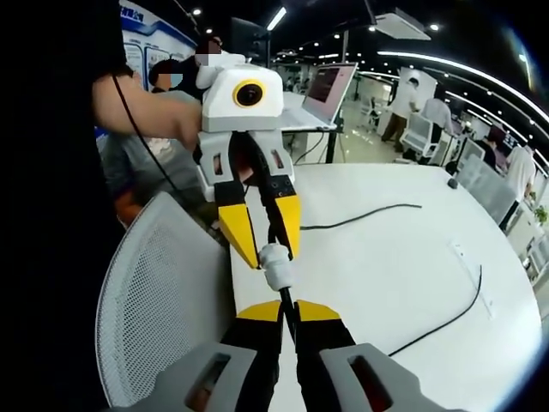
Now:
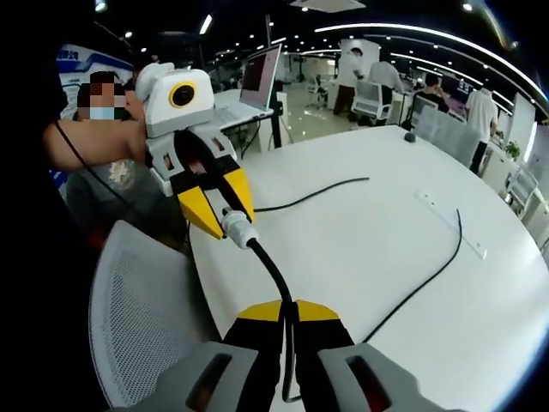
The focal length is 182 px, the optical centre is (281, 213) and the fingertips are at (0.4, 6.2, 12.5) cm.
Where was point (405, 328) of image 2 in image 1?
[410, 363]
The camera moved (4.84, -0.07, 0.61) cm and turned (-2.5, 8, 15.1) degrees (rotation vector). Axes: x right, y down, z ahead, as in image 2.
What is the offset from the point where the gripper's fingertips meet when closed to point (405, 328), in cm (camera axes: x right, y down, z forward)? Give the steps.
Match in image 1: (410, 363)
Lens distortion: too large to triangulate
Depth by eye ≈ 19.9 cm
Right of the camera ≈ 20.0 cm
Down from the camera ≈ 18.7 cm
From the fingertips = (right, down, depth) - fingertips = (20.0, 18.7, 19.9) - (0.4, 6.2, 12.5) = (19.6, 12.5, 7.4) cm
Would the fingertips close on that exact spot? no
